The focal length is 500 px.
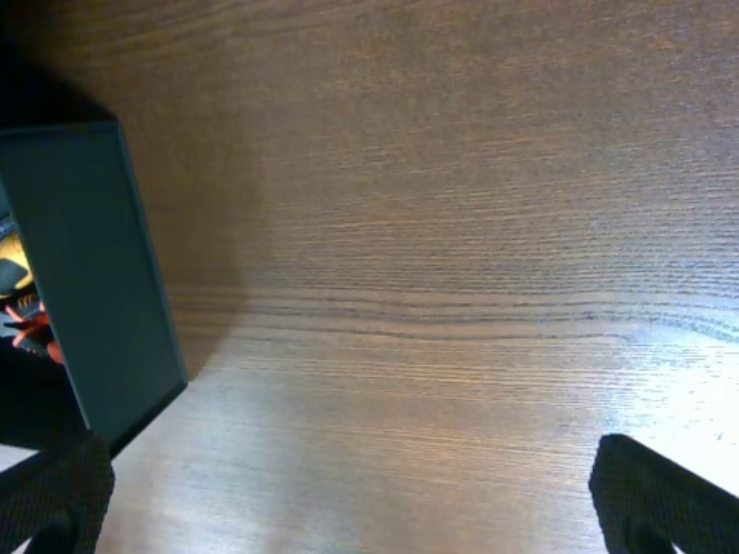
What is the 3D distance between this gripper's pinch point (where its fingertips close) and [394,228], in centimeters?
18.1

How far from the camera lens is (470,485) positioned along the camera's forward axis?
12.44 inches

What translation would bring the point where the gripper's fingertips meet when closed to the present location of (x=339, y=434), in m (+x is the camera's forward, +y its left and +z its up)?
(0.234, 0.016, -0.069)

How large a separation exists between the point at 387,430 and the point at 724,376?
0.599 feet

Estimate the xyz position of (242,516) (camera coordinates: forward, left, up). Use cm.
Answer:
(38.7, 10.0, -18.8)

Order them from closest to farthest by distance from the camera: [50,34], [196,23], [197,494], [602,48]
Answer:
[602,48] < [196,23] < [50,34] < [197,494]

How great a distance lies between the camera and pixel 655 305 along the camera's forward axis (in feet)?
0.802

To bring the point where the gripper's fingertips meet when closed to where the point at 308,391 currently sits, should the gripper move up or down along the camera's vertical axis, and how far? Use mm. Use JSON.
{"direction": "down", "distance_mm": 39}

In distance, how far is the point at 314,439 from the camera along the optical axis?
33.6 cm

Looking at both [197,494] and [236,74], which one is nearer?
[236,74]

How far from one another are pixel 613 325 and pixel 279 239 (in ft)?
0.599

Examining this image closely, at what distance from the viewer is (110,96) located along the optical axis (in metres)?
0.279

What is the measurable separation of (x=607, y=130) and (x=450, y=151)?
69mm

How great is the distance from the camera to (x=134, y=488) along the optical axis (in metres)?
0.412

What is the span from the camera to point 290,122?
0.846 ft

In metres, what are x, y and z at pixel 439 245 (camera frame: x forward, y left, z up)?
(0.262, -0.036, 0.016)

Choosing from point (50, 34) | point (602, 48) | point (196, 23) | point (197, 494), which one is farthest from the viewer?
point (197, 494)

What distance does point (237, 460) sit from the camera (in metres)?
0.365

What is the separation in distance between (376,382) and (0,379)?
27.9 centimetres

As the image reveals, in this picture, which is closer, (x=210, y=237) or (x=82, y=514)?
(x=82, y=514)

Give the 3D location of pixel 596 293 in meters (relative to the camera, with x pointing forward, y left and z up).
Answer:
(0.250, -0.112, -0.008)

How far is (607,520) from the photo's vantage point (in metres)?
0.092

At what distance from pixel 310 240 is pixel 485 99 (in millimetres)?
117

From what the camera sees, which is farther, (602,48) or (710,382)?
(710,382)

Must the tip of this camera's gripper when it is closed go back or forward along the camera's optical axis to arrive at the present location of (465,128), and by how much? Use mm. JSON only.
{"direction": "forward", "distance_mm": 142}

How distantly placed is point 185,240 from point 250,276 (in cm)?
4.6

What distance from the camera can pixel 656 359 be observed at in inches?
10.02
